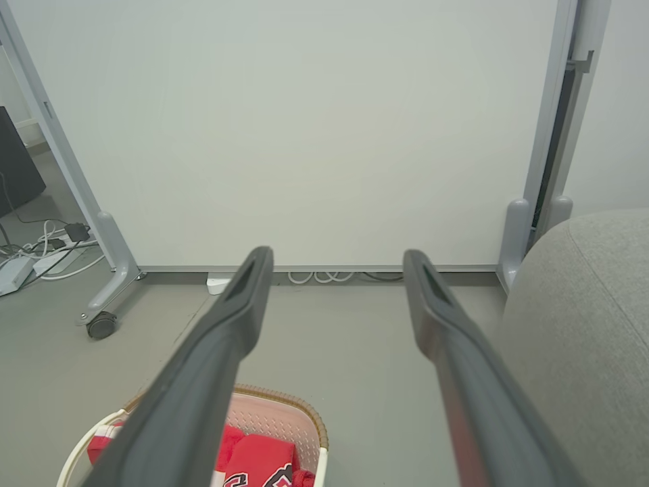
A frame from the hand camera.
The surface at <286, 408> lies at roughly 17.3in from the camera.
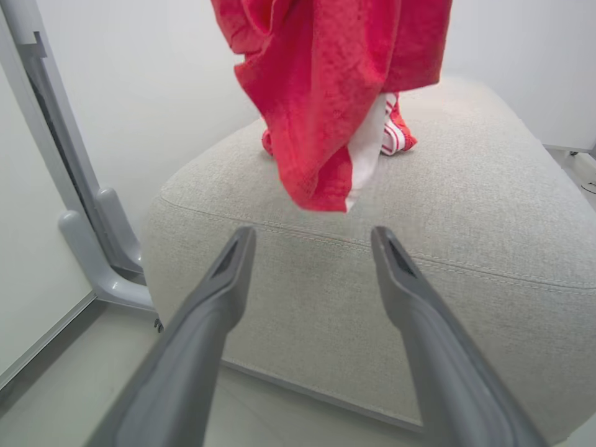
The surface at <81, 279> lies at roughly 22.3in from the camera.
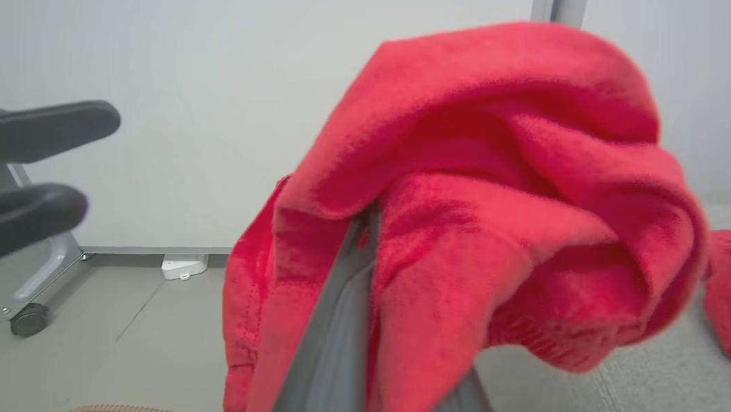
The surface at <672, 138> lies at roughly 21.6in from the camera.
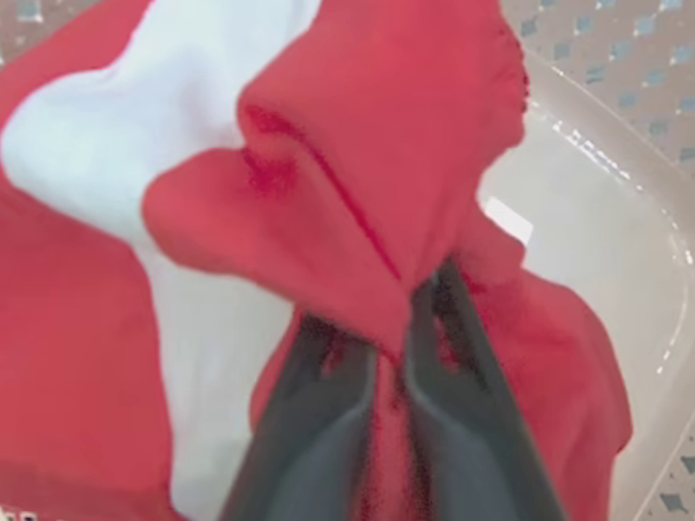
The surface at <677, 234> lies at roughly 9.0in from the camera.
